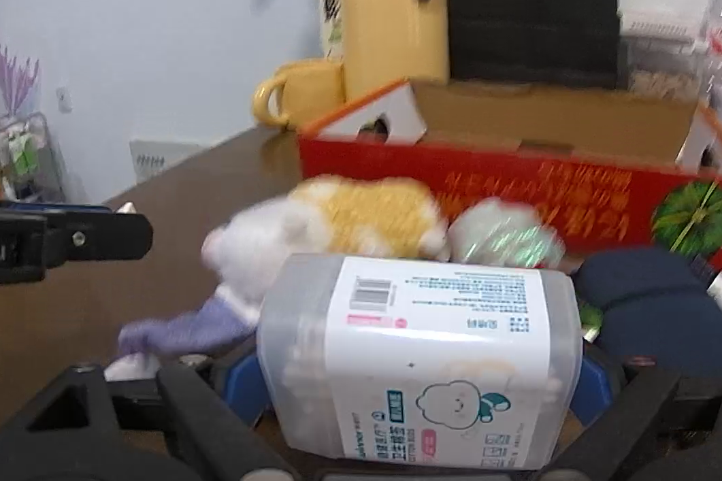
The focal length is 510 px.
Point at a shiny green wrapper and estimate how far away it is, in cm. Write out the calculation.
Pixel: (503, 238)
Edge pixels: (449, 229), (559, 237)
Span in pixels = sqrt((559 - 449)**2 + (237 - 229)**2) = 110 px
True span ~ 6.0 cm
Depth = focal length * true span / span in pixels = 510 * 6.0 / 110 = 27.8 cm
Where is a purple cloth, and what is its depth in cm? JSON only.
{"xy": [179, 330], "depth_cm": 23.7}
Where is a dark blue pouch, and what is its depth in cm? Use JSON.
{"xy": [663, 309], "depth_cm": 21.0}
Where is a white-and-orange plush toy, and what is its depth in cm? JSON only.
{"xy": [336, 228], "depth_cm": 28.0}
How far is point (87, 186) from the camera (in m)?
1.451
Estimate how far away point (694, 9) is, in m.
0.639
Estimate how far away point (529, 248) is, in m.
0.256
